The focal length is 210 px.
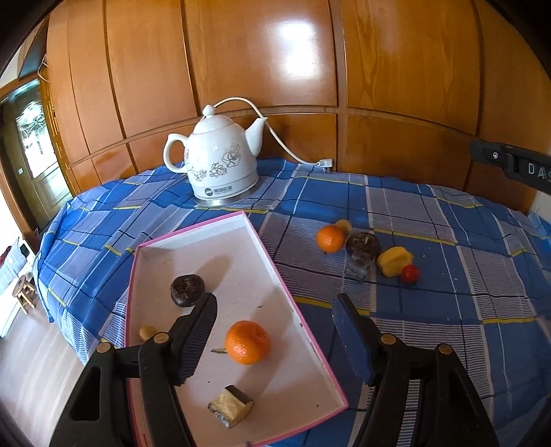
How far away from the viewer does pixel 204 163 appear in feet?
1.169

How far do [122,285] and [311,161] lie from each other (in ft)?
1.634

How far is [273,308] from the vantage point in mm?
225

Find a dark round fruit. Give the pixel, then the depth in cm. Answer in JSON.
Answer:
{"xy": [187, 289], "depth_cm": 22.4}

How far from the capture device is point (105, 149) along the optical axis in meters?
0.652

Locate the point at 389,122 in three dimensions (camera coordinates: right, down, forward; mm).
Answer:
(269, -274, 384)

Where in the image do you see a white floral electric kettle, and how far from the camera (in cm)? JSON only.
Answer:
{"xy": [222, 162], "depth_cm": 35.9}

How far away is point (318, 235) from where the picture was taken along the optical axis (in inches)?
10.99

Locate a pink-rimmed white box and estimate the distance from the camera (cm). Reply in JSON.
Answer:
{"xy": [244, 275], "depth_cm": 26.5}

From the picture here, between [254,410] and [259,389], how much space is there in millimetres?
22

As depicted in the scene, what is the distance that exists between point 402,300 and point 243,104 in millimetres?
534

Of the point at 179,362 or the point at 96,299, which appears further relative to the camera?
the point at 96,299

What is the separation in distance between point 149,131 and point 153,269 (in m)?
0.557

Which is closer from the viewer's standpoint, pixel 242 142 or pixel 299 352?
pixel 299 352

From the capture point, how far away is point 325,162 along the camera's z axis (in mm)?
474

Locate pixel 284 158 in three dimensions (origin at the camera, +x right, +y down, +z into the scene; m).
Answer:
(0.028, -0.216, 0.532)

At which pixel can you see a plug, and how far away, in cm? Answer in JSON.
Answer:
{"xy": [325, 163], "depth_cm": 47.6}

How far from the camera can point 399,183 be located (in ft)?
1.380

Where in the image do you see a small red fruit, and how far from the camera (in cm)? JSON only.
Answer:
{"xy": [410, 273], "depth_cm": 22.5}

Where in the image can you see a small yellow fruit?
(148,332)

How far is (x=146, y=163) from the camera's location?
0.662 metres

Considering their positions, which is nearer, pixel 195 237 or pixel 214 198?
pixel 195 237

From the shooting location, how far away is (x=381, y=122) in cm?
39.1
